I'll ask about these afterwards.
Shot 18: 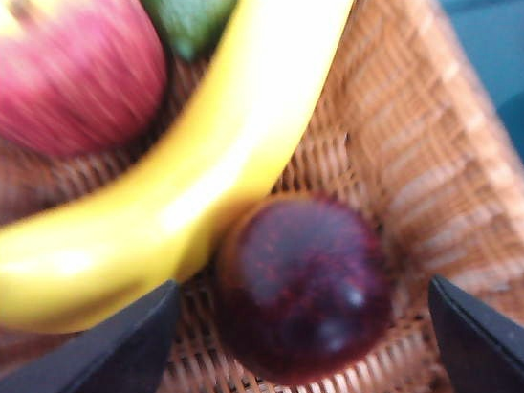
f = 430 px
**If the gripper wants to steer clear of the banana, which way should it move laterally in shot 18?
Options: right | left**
right

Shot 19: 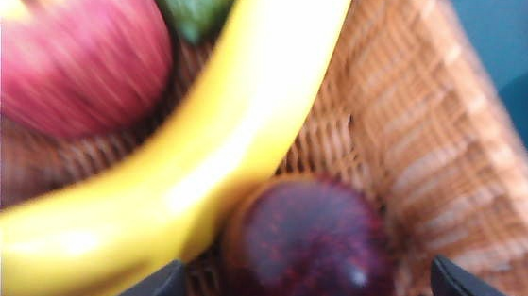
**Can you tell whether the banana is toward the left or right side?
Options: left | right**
left

